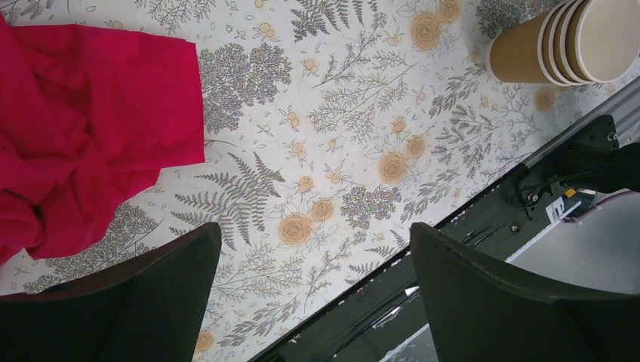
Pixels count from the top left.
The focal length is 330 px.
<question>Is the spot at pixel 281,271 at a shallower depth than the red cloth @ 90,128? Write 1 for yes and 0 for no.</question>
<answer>0</answer>
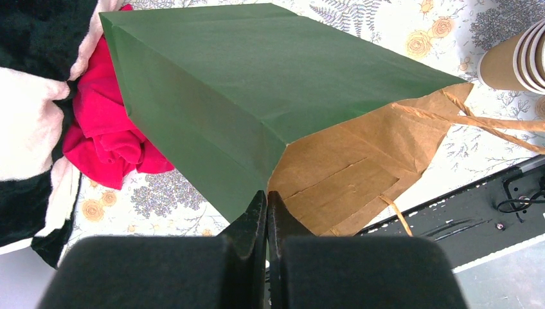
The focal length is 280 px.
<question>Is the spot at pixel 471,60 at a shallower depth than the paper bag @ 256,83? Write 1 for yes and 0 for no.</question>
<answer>0</answer>
